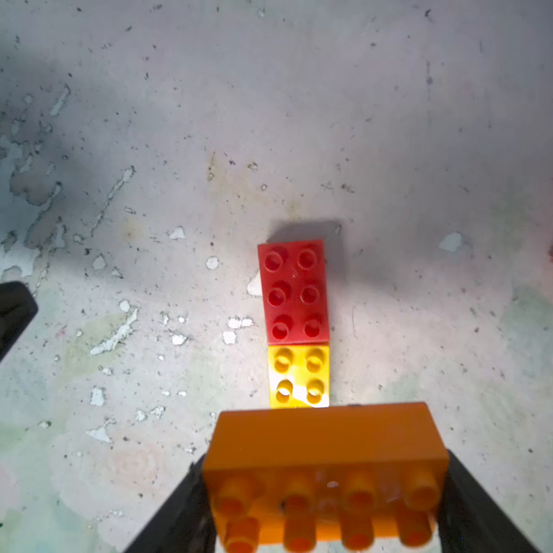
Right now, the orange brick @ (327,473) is 0.02 metres from the gripper tips.
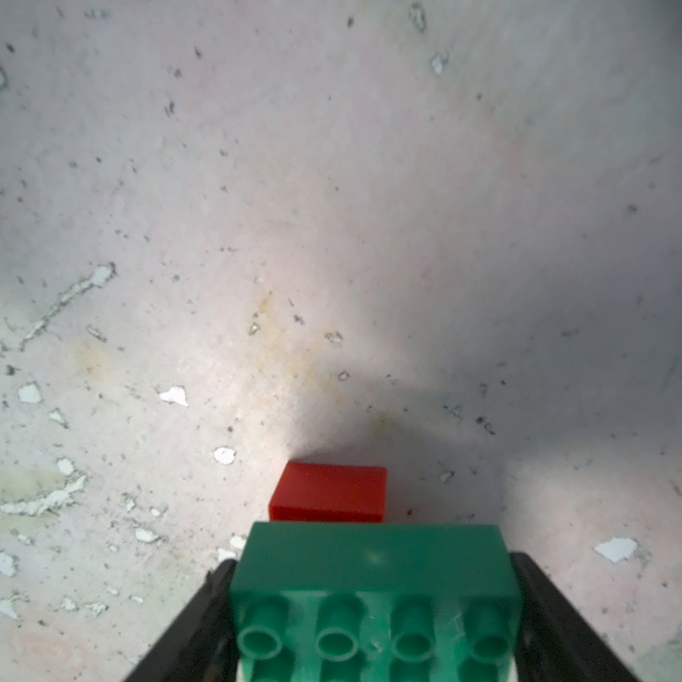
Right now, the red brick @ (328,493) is 0.02 metres from the gripper tips.
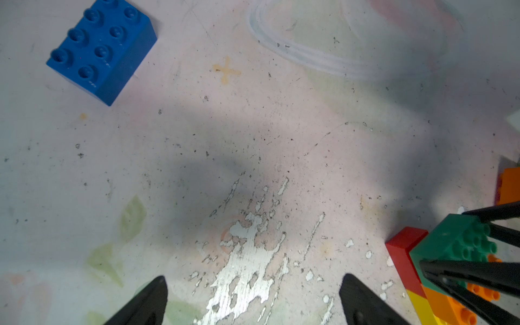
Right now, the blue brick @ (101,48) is 0.17 metres from the gripper tips.
